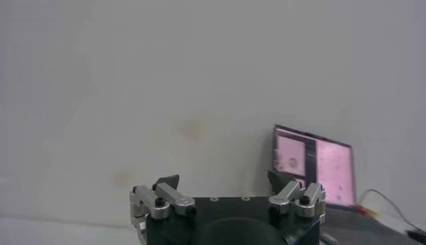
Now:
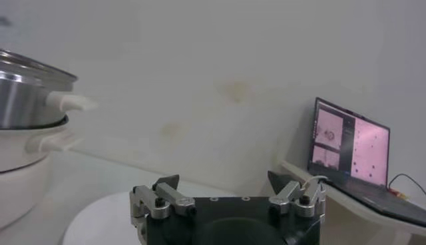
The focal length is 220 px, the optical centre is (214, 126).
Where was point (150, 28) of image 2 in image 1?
[91, 73]
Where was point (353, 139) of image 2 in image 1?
[316, 162]
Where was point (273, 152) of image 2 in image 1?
[238, 185]
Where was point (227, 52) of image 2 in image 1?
[178, 89]
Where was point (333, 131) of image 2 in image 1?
[296, 157]
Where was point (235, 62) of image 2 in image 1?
[186, 98]
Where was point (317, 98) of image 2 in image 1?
[275, 125]
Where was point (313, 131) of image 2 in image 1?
[274, 160]
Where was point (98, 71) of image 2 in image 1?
[34, 124]
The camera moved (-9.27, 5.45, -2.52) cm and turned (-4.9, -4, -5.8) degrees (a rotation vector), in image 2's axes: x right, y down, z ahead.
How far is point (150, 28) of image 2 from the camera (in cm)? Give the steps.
Match in image 1: (91, 73)
Lens distortion: small
Without the rotation = (91, 73) rotated by (4.9, 4, 5.8) degrees = (114, 43)
Disparity in x = 114 - 150 = -36 px
Pixels from centre = 114 - 214 = -100 px
Depth = (focal length * move right - pixels from centre * move ahead) / disparity = (220 * (-9.27) - (-100) * (-2.52)) / (-36) = (-2039.4 - 252) / (-36) = -2291.4 / (-36) = 63.7 cm
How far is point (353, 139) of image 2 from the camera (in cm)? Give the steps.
Match in image 1: (316, 162)
Lens distortion: small
Without the rotation = (316, 162) rotated by (4.9, 4, 5.8) degrees = (330, 155)
Disparity in x = 330 - 353 = -23 px
Pixels from centre = 330 - 214 = 116 px
Depth = (focal length * move right - pixels from centre * move ahead) / disparity = (220 * (-9.27) - 116 * (-2.52)) / (-23) = (-2039.4 - (-292.32)) / (-23) = -1747.08 / (-23) = 76.0 cm
